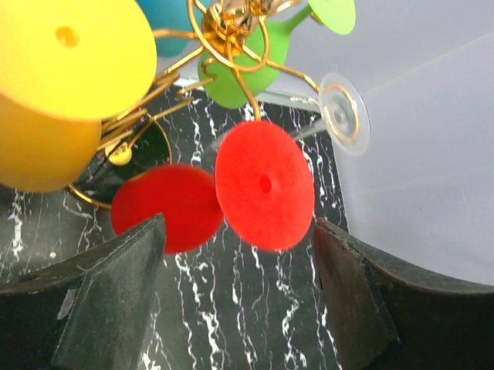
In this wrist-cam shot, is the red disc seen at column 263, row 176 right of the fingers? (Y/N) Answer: Y
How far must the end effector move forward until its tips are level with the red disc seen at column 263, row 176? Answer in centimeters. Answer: 3.2 cm ahead.
